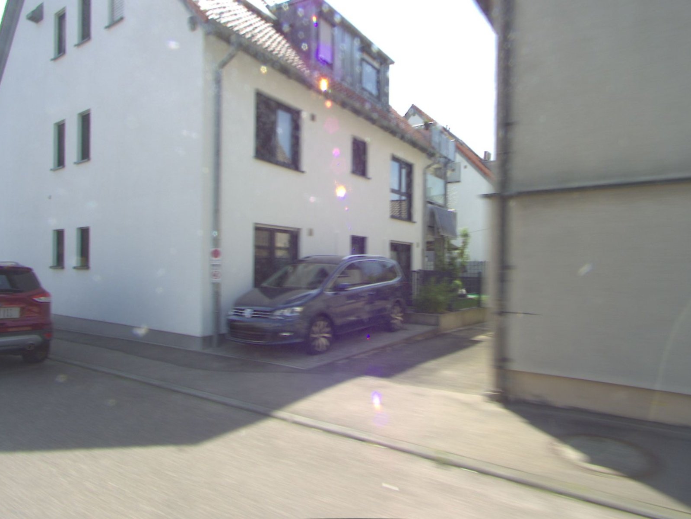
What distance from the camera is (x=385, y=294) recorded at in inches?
362

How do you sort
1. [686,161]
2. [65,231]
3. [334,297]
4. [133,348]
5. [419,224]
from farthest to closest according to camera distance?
[419,224] > [65,231] > [133,348] > [334,297] > [686,161]

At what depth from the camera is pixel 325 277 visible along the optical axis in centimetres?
944

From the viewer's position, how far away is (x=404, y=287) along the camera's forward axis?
10.3 m

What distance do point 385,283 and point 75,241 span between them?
7.96m

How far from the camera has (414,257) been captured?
15.4m

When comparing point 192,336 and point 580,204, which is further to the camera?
point 192,336

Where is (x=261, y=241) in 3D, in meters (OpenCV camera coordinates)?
(-1.84, -0.38, 9.40)

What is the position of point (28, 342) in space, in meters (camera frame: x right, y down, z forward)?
(-4.88, 1.24, 6.63)

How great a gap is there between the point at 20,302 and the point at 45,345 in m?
1.02

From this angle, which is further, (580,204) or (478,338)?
(478,338)

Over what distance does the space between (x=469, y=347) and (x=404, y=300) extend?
6.74ft

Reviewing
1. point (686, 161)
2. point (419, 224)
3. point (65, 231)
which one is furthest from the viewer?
point (419, 224)

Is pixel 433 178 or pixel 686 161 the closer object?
pixel 686 161

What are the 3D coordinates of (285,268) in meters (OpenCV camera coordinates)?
(-1.25, 0.18, 8.94)

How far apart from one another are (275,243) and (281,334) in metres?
3.21

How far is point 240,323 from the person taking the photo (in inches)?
282

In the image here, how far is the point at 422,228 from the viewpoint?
15845 mm

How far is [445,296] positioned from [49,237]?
1091 cm

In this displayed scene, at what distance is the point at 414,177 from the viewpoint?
50.6 feet

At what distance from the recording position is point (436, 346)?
29.1ft

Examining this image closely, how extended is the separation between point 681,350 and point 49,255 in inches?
542

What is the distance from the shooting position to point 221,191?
320 inches
